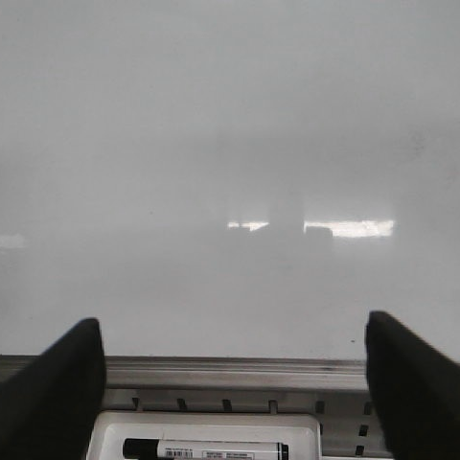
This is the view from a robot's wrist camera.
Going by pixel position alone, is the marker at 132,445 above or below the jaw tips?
Below.

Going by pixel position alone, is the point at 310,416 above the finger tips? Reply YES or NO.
NO.

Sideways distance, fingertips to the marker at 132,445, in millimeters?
88 millimeters to the left.

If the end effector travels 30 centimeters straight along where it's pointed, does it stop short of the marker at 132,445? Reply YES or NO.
NO.

